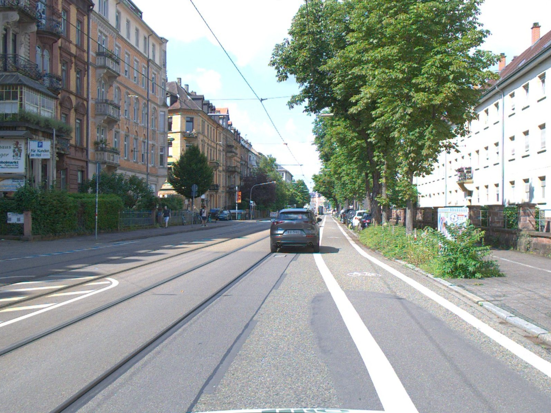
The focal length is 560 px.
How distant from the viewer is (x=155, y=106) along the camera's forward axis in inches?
2414

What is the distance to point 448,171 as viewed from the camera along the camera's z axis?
195 feet

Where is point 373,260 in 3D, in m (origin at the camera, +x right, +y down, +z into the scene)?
(2.99, 1.57, 17.04)

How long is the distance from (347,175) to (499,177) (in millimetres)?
14400

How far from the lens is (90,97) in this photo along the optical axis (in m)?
44.8

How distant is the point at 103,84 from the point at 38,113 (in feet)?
49.9

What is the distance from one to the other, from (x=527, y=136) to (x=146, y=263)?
96.6ft

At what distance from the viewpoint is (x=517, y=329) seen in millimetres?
7626

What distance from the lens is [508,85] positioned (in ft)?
130

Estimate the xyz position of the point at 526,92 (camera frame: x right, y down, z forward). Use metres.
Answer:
(16.69, -7.23, 36.93)

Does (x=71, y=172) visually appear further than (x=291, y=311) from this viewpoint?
Yes

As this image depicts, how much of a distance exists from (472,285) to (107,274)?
829cm

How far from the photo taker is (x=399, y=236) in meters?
21.3

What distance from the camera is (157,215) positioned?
4567cm

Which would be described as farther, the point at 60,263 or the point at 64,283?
the point at 60,263

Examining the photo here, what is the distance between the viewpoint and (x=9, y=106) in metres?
31.7

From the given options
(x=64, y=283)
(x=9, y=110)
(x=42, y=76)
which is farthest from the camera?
(x=42, y=76)

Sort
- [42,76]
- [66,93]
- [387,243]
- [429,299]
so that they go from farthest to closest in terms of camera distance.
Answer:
[66,93] → [42,76] → [387,243] → [429,299]

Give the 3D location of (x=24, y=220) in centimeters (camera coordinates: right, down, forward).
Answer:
(-1106, 56, 2451)

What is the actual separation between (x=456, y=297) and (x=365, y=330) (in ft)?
12.5

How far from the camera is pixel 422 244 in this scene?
15.3m

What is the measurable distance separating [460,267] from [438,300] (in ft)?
11.8

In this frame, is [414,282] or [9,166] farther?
[9,166]
